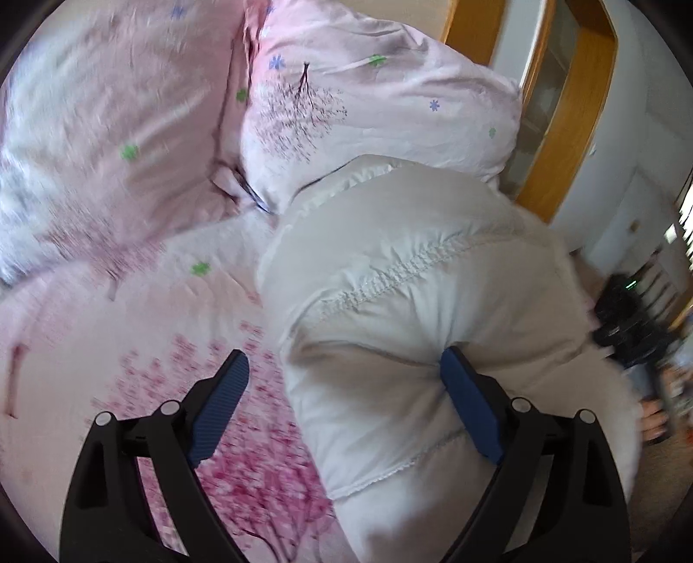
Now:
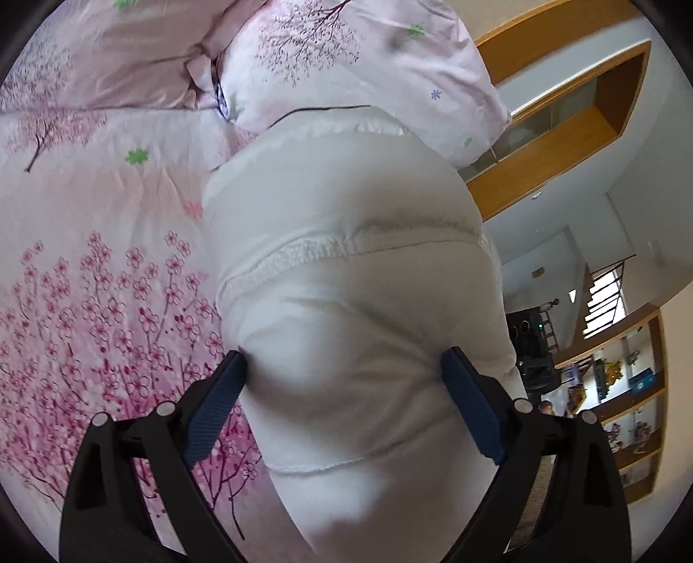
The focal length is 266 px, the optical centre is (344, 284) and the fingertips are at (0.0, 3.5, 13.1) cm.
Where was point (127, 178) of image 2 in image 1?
[196, 287]
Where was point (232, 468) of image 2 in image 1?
[318, 509]
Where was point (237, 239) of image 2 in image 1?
[278, 315]
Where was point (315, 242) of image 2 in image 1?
[330, 300]
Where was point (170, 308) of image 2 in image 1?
[253, 381]
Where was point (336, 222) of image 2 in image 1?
[342, 278]
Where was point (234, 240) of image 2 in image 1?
[277, 316]
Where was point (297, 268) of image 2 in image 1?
[319, 325]
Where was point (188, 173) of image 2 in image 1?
[248, 269]
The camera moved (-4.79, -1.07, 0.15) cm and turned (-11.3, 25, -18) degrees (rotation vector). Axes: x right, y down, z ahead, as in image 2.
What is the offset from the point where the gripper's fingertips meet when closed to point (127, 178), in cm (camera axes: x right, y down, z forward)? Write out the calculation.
In image 1: (196, 287)
Lens distortion: too large to triangulate
Depth by eye ≈ 14.4 cm
Right of the camera ≈ -17.0 cm
Down from the camera ≈ -8.4 cm
Offset = (right, down, depth) - fingertips = (-17.0, -8.4, 14.4) - (0.0, 3.5, 13.1) = (-17.0, -11.9, 1.3) cm
Between the fingers? no
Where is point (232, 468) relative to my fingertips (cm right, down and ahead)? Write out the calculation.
In image 1: (318, 509)
Lens distortion: large, but it mostly cancels out here
With the camera's turn undone = (318, 509) rotated by (11.3, -25, 18) degrees = (132, 428)
Shift in x = 132 - 232 = -100 px
Pixels from centre = 132 - 344 = -212 px
Depth = (focal length * move right - pixels from centre * move ahead) / shift = (266 * (-4.79) - (-212) * 0.15) / (-100) = (-1274.14 - (-31.8)) / (-100) = -1242.34 / (-100) = 12.4 cm
Right of the camera ≈ -6.9 cm
Down from the camera ≈ 11.3 cm
Offset = (right, down, depth) - fingertips = (-6.9, 11.3, 12.4) - (0.0, 3.5, 13.1) = (-6.9, 7.8, -0.7) cm
Between the fingers? no
